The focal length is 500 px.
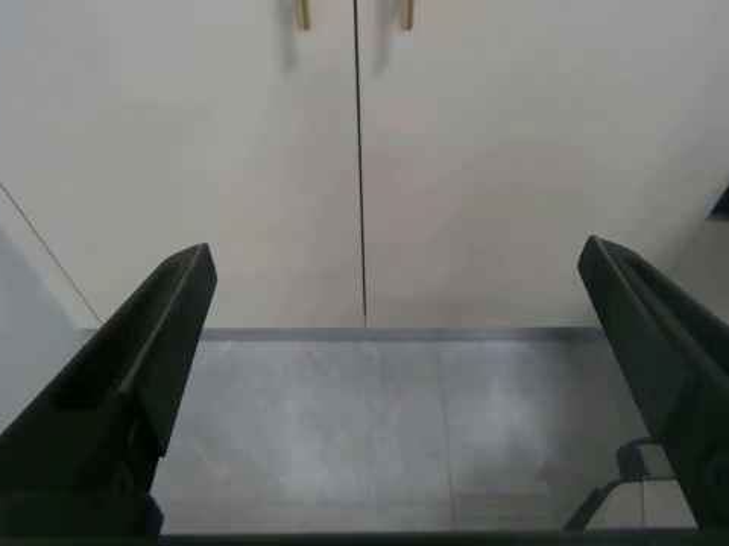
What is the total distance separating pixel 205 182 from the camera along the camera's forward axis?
0.512 meters

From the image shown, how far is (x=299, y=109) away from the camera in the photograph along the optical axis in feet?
1.484

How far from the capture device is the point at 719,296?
67.7 cm

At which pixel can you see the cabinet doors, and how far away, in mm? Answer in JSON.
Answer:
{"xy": [488, 152], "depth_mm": 492}

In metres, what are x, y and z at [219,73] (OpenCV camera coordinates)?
(-0.125, -0.172, 0.424)

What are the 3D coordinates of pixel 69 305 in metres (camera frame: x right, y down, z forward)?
(-0.395, 0.043, 0.651)

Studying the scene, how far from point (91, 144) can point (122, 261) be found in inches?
6.54

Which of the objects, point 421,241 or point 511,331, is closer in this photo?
point 421,241

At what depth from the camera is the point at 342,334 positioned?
0.802 metres

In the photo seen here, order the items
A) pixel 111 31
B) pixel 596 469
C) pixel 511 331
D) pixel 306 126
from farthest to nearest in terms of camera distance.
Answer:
pixel 511 331, pixel 596 469, pixel 306 126, pixel 111 31

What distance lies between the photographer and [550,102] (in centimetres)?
45.3

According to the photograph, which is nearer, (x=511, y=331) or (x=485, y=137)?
(x=485, y=137)

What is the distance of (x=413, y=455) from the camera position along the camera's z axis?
696mm

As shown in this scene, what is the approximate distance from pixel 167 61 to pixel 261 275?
27.8cm

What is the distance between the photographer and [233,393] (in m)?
0.751

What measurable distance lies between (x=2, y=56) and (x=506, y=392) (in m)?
0.726

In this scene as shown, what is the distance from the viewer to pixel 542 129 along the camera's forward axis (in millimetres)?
475

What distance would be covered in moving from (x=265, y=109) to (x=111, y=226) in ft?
0.785
